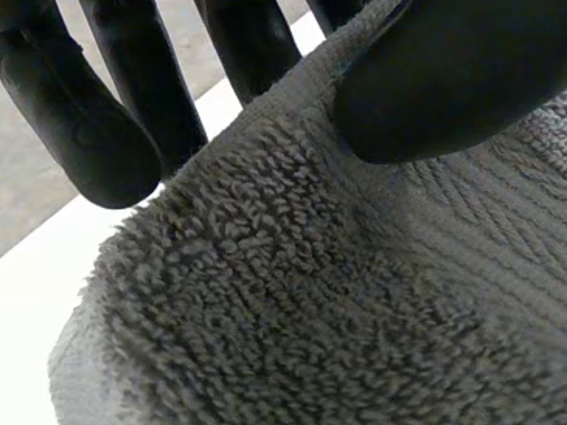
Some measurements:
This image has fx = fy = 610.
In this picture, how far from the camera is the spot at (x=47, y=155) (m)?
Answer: Approximately 0.610 m.
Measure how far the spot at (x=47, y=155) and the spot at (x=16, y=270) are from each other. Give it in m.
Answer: Approximately 0.121 m.
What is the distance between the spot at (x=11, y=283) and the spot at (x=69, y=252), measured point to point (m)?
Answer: Approximately 0.074 m.
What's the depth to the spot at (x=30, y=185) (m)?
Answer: Approximately 0.613 m.
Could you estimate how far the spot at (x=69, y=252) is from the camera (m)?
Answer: Approximately 0.514 m.
